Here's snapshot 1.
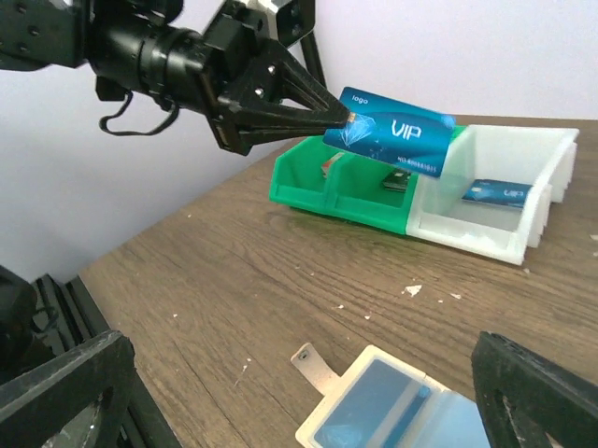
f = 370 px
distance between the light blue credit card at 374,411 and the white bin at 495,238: 20 centimeters
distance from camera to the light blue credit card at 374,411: 28 centimeters
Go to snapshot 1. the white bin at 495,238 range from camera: 35 centimeters
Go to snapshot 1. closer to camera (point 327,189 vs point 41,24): Point 41,24
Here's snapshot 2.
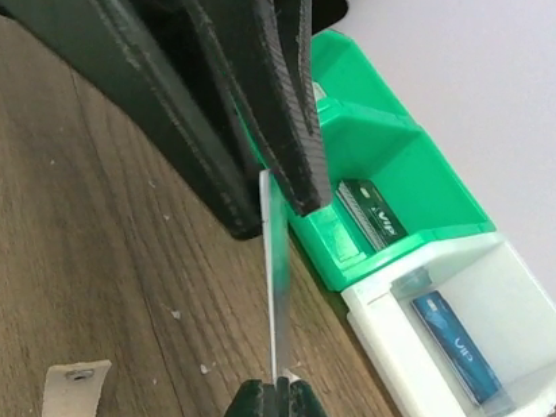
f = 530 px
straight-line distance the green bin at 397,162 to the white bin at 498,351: 19 centimeters
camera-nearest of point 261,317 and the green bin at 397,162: Point 261,317
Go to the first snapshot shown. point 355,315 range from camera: 38 centimeters
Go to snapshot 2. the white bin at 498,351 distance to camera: 44 centimeters
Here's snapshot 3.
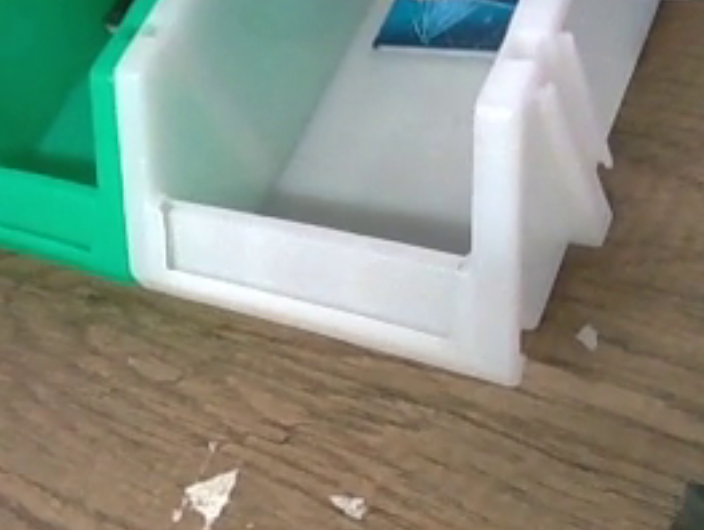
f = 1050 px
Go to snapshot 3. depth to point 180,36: 29 centimeters
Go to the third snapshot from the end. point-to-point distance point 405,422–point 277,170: 39 centimeters
